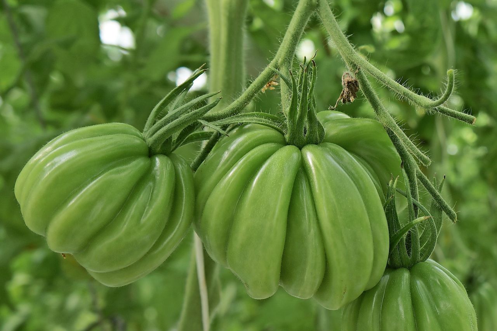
gripper aperture needed for the ribbed green tomato at (299, 208)?
8.4 centimetres
How long do you think the green sepal at (312, 114) is?
4.0 centimetres
How far is it from the ribbed green tomato at (299, 208) over to the green sepal at (312, 114)?
4.5 centimetres
